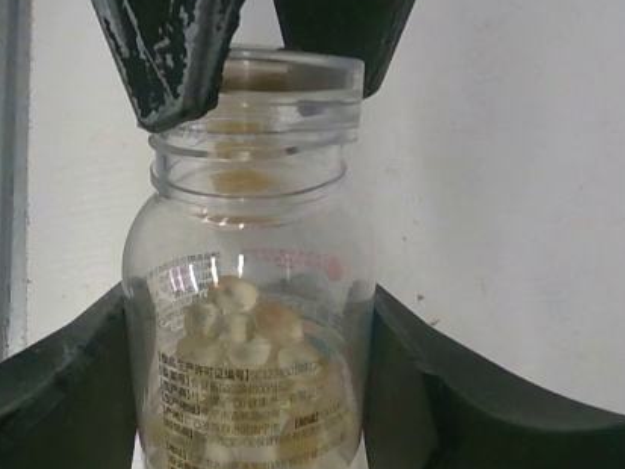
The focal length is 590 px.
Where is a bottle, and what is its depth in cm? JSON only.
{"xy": [247, 282], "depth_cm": 10.0}
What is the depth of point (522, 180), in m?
0.35
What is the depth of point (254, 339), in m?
0.10
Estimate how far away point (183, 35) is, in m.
0.08
